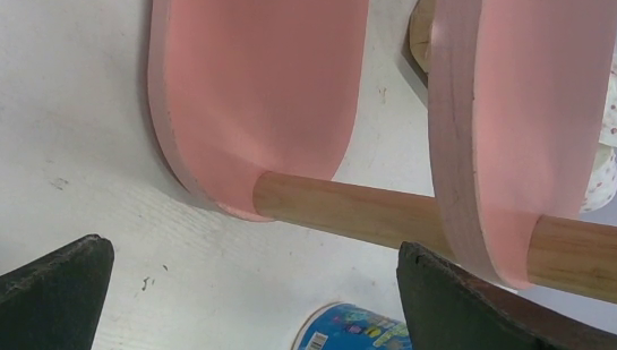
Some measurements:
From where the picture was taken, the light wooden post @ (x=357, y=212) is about 25 centimetres away.
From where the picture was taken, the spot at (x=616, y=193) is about 91 centimetres away.
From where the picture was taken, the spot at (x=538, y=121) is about 19 centimetres away.
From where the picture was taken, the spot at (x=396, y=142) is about 50 centimetres away.
